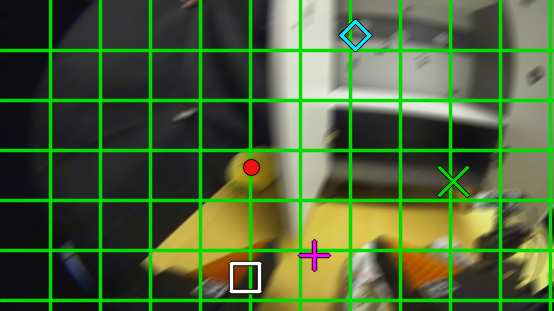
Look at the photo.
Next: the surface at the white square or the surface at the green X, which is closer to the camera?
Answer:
The surface at the white square is in front.
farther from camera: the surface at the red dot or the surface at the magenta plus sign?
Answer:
It's the surface at the red dot.
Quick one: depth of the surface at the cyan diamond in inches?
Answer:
About 20.8 inches from the camera.
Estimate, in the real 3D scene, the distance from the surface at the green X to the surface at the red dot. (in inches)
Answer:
approx 22.4 inches
